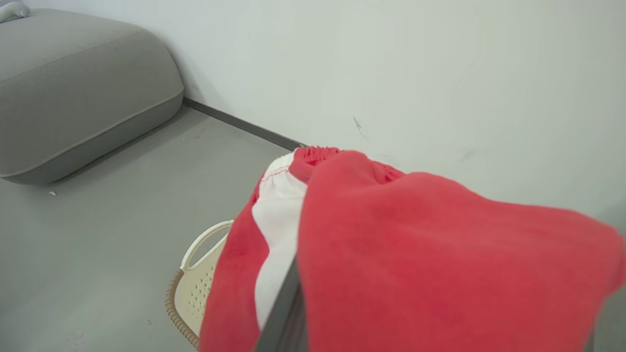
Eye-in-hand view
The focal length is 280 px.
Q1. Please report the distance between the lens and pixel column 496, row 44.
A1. 38.9 cm.

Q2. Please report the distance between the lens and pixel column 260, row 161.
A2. 87.5 cm.

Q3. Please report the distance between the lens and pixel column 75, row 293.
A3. 58.2 cm.

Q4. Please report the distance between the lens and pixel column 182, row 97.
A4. 105.9 cm.

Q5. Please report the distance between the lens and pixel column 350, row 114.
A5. 65.4 cm.

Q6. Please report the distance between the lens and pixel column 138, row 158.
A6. 92.6 cm.

